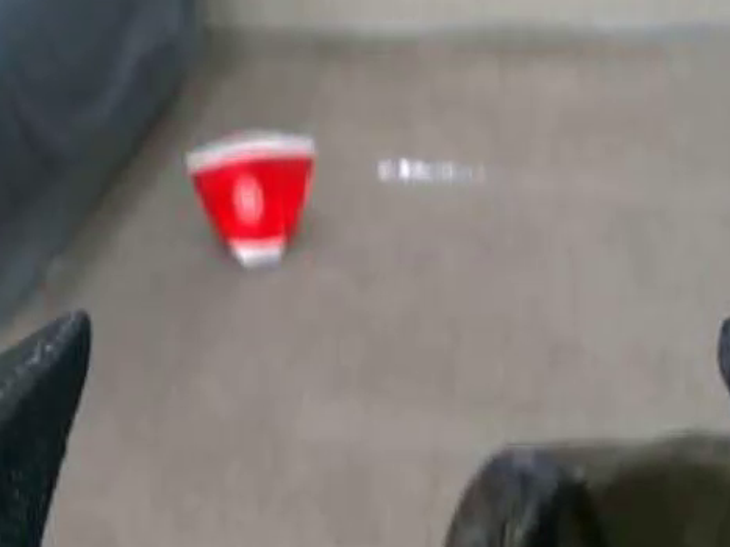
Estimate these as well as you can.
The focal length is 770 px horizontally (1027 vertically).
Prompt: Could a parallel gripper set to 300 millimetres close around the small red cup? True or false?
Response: true

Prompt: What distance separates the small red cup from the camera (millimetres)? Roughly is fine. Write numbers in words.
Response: nine hundred one millimetres

